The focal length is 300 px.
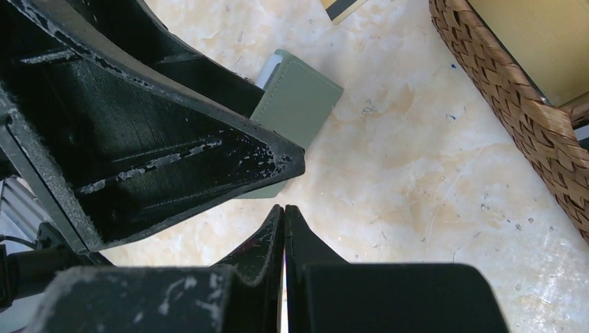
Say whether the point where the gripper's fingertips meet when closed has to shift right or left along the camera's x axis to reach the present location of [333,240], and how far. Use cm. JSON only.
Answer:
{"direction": "right", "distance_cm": 3.5}

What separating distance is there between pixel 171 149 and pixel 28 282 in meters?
0.45

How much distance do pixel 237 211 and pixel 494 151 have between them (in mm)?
215

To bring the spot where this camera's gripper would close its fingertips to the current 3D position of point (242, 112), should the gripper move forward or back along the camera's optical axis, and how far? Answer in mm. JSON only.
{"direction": "forward", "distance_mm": 43}

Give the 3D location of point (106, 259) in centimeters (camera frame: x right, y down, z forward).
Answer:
(-26.3, 12.7, 41.6)

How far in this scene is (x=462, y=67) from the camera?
0.20 m

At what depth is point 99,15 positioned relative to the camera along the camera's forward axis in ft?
0.49

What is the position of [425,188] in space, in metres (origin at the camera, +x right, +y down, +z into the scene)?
(0.090, 0.014, 0.206)

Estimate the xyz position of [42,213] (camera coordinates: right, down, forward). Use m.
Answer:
(-0.436, 0.078, 0.513)

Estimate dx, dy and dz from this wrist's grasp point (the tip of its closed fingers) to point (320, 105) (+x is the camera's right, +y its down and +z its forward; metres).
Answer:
(0.024, -0.069, 0.080)

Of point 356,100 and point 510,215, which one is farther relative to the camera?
point 356,100

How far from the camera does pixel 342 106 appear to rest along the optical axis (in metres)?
0.24

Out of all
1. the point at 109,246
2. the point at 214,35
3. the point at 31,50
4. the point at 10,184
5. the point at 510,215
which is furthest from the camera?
the point at 10,184

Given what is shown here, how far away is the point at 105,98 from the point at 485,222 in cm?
21.0

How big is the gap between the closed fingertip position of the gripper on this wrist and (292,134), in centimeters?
9.1

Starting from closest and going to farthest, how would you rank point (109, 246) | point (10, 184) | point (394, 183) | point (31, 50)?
point (31, 50), point (109, 246), point (394, 183), point (10, 184)

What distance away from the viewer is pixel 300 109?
21.8cm

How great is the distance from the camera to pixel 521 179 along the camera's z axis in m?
0.18

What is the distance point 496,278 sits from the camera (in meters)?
0.18

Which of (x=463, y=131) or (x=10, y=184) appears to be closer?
(x=463, y=131)

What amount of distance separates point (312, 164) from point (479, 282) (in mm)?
219

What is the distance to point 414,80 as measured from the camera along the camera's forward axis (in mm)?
212

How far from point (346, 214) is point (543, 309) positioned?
0.13 metres

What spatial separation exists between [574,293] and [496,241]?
0.139ft

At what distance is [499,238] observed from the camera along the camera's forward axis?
18.3 cm

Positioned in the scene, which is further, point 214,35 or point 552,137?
point 214,35

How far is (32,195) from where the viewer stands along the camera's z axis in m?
0.54
